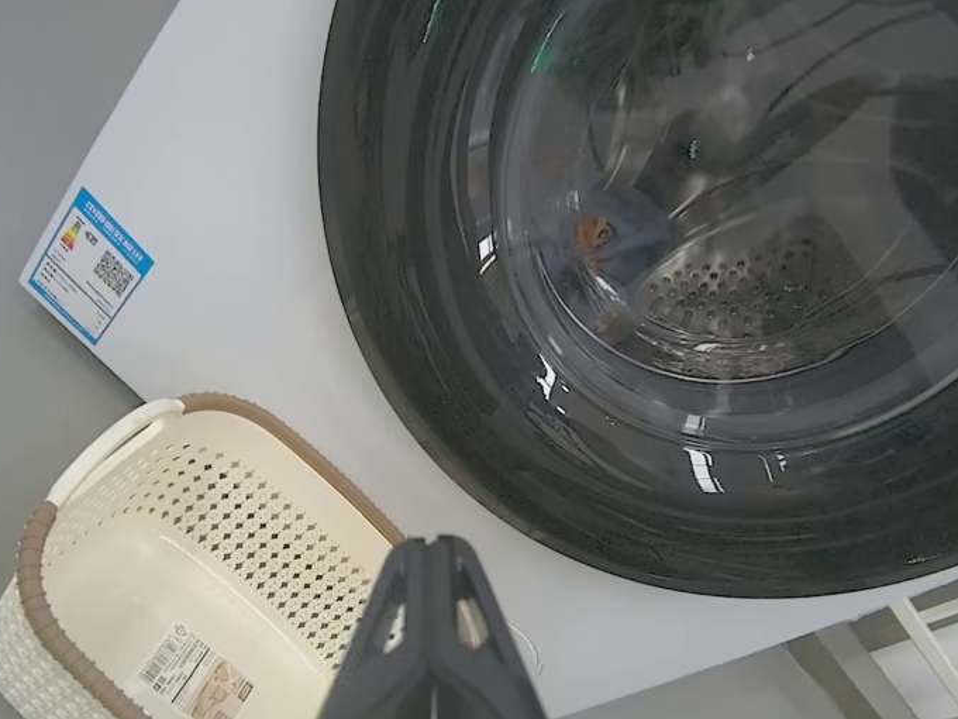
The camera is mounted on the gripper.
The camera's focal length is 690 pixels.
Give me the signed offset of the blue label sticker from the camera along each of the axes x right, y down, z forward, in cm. -24.8, -11.8, 48.5
